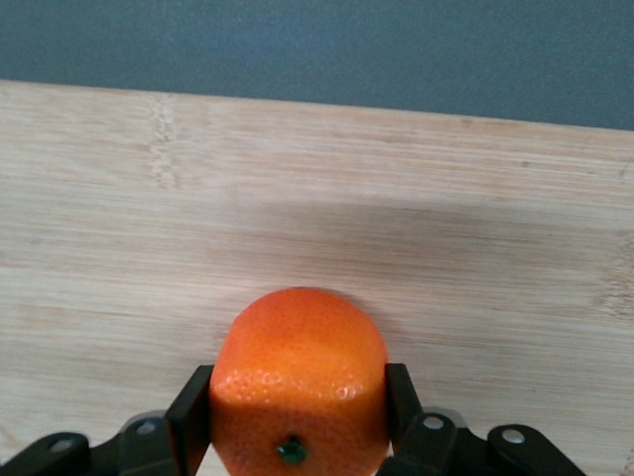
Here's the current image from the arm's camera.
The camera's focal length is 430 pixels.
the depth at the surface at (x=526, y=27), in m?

0.152 m

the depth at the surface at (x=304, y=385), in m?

0.130 m

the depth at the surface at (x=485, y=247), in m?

0.162 m

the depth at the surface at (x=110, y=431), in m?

0.203 m

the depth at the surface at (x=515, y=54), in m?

0.155 m

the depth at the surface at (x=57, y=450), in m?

0.103 m

